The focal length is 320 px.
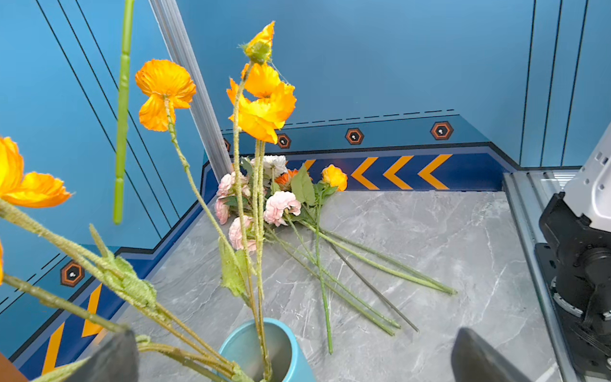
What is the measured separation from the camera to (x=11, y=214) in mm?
165

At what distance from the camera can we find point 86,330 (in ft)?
2.055

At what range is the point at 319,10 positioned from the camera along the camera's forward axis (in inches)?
26.01

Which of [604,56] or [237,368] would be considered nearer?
[237,368]

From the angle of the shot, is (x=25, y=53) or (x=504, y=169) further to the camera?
(x=504, y=169)

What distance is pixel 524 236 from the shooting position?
57.9cm

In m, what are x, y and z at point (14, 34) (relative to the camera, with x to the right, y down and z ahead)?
(-0.470, -0.238, 0.490)

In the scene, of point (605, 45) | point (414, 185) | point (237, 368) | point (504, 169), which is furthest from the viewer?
point (414, 185)

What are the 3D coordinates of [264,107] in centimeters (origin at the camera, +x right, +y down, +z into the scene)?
(-3.3, -6.2, 24.9)

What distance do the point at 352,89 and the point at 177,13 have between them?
1.523 ft

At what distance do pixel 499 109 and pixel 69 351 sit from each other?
93.0 cm

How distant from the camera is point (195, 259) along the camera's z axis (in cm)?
72.4

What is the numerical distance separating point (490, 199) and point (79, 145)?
2.666 ft

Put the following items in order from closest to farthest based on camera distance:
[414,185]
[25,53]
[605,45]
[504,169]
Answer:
[25,53] → [605,45] → [504,169] → [414,185]

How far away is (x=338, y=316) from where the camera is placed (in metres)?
0.537

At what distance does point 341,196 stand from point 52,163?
0.585 m

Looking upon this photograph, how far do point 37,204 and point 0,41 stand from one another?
503 mm

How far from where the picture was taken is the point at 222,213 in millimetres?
784

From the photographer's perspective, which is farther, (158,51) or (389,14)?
(158,51)

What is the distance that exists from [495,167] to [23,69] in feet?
3.034

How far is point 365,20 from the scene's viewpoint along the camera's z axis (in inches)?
25.40

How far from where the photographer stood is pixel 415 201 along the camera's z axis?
0.716 meters

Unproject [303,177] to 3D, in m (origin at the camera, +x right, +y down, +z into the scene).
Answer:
(-0.006, -0.033, 0.775)
